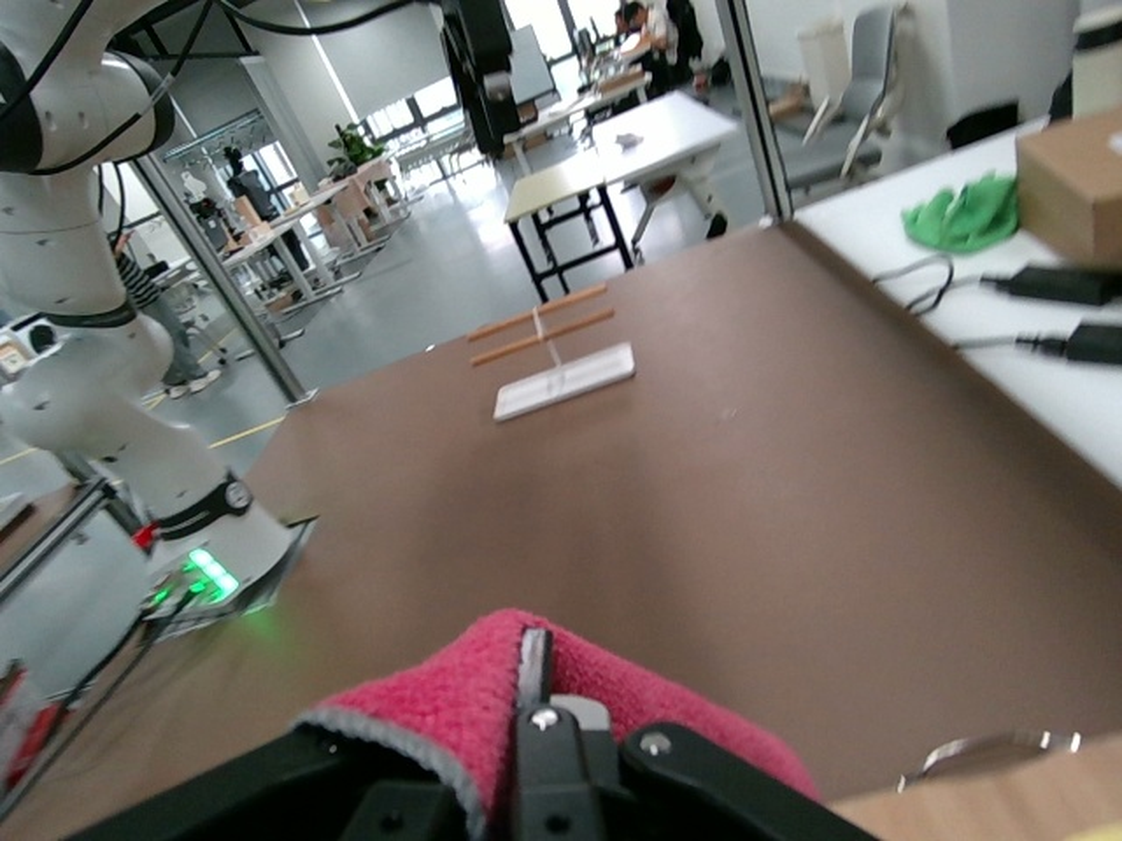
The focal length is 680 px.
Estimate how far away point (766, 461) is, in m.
0.770
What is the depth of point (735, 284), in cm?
121.5
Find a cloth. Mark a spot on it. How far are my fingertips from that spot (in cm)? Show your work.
Where the fingertips would meet: pixel (520, 670), depth ≈ 16.4 cm
Cloth: pixel (965, 223), depth ≈ 101.6 cm
Ahead = object depth - fingertip depth = 101.6 - 16.4 = 85.2 cm
Right of the fingertips ≈ 61.5 cm
Down from the fingertips ≈ -36.3 cm
Distance = √(ahead² + right² + down²) = √(85.2² + 61.5² + (-36.3)²) = 111.2 cm
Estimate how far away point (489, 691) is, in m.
0.128
